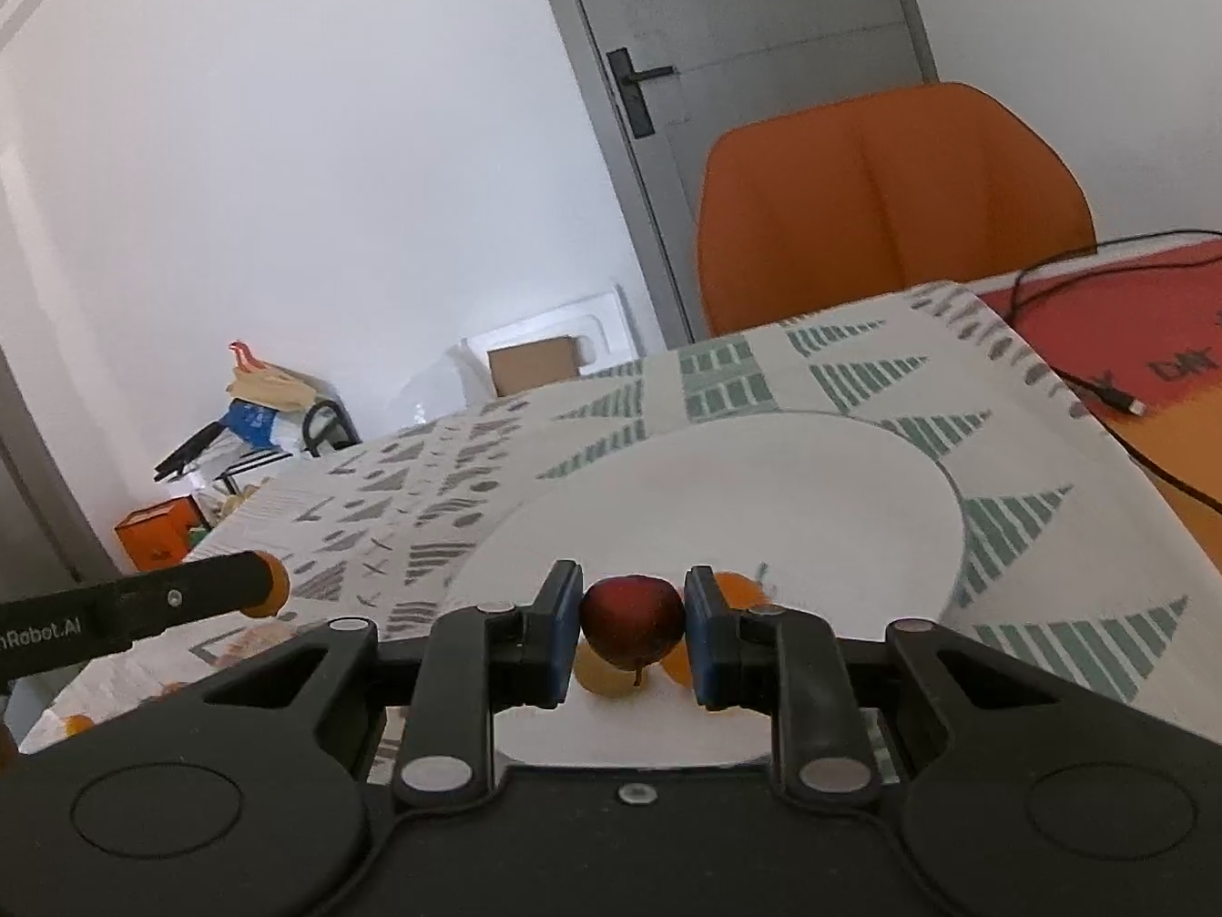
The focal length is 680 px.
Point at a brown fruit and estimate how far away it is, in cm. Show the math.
Position in the image: (630, 617)
Edges: (631, 575), (631, 671)
Apparent size = 671 - 575 = 96 px
True size: about 1.8 cm
Depth = focal length * true size / apparent size = 680 * 1.8 / 96 = 12.8 cm
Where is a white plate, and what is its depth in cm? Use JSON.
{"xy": [848, 519], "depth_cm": 26.9}
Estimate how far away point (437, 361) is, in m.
1.89
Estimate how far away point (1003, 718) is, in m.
0.06
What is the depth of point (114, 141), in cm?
160.8
